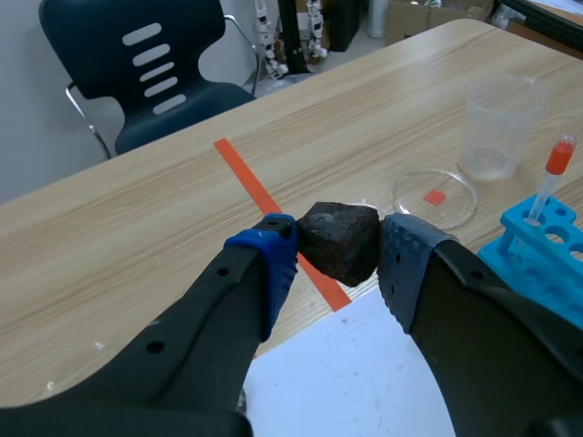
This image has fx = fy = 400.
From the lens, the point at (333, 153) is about 0.522 m away.
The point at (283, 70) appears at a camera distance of 2.041 m.
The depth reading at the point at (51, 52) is 1.013 m.
